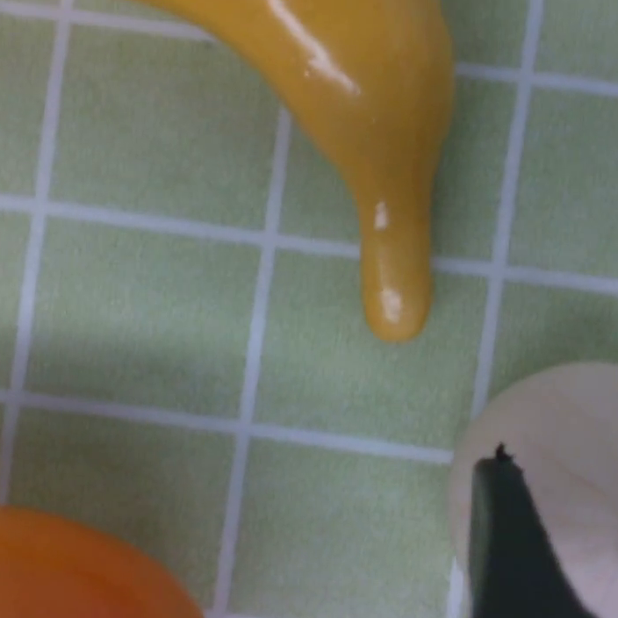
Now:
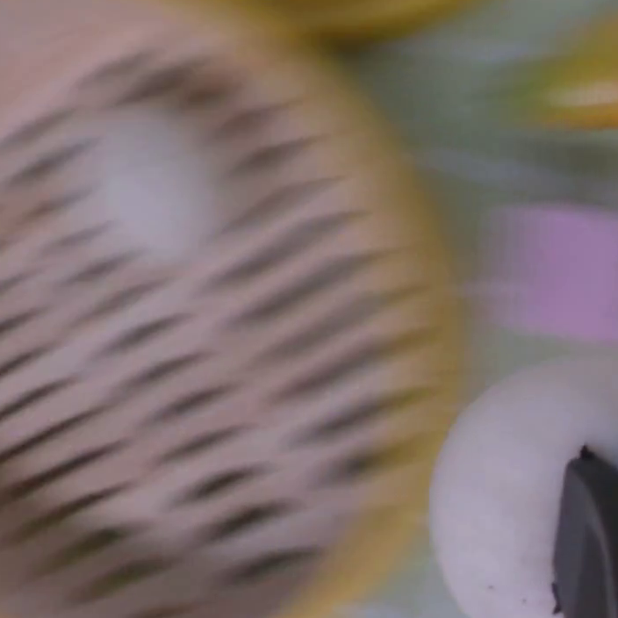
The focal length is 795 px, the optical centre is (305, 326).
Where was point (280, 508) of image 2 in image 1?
out of view
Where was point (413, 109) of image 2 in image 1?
out of view
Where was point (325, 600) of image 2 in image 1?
out of view
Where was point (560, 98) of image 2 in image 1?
out of view
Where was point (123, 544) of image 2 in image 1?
out of view
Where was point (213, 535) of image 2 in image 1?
out of view
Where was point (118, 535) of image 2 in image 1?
out of view
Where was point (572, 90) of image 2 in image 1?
out of view
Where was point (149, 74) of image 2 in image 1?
out of view
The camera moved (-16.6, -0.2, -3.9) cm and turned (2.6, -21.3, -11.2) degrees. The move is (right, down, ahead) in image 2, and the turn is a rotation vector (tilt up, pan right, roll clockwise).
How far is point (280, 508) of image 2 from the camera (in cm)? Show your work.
Match in image 1: out of view, so can't triangulate
Depth ≈ 24.8 cm
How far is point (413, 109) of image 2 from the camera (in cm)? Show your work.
Match in image 1: out of view, so can't triangulate
Depth ≈ 28.4 cm
